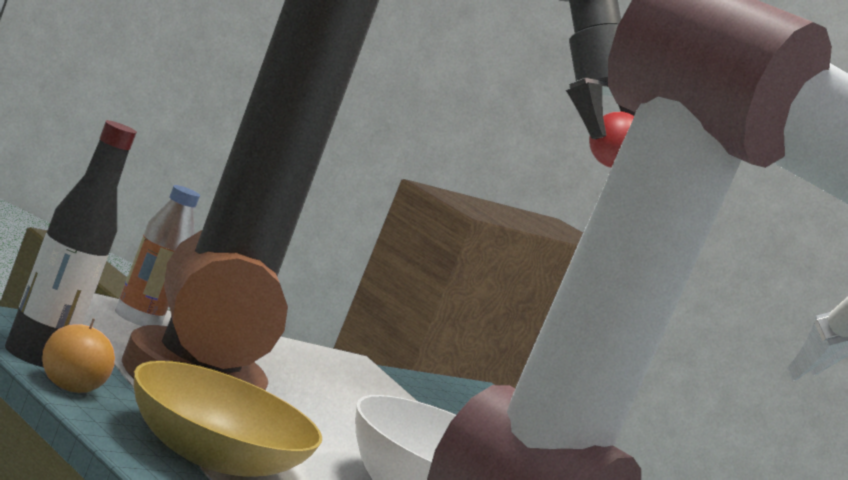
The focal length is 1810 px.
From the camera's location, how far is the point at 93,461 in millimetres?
1510

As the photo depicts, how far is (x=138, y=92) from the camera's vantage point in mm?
5161

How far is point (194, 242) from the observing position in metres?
1.770

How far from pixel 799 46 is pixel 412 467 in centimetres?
60.0

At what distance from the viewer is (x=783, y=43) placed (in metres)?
1.159

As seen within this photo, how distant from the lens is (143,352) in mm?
1716

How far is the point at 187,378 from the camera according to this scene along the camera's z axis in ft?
5.458

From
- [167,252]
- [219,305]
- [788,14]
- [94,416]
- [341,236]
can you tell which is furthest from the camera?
[341,236]

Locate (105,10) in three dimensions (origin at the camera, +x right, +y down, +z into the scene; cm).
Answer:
(-91.2, -65.7, 518.0)

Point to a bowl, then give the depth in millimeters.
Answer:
[225,415], 1669 millimeters

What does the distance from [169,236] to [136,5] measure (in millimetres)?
3370

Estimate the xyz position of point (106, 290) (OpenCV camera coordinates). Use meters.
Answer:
(-0.546, 0.087, 3.113)

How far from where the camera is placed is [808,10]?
4.577m

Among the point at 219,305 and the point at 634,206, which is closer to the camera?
the point at 634,206

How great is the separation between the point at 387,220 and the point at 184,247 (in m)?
2.059

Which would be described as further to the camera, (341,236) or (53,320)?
(341,236)

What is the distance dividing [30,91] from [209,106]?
57.1 centimetres

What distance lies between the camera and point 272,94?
66.36 inches
